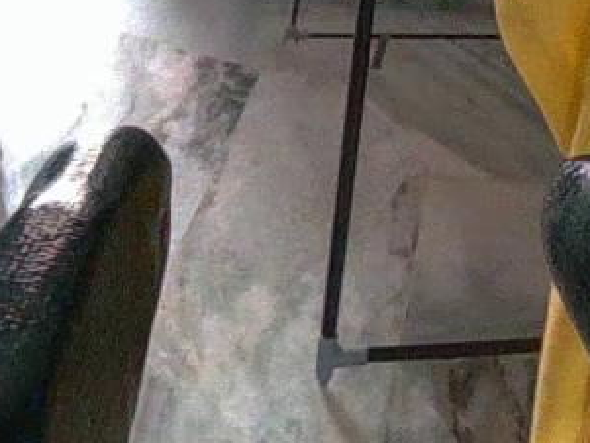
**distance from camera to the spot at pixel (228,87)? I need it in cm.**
about 120.2 centimeters

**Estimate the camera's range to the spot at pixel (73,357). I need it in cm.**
about 6.6 centimeters

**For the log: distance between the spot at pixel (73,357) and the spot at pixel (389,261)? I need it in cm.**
about 97.1 centimeters

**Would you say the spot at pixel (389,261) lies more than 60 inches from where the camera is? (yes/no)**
no

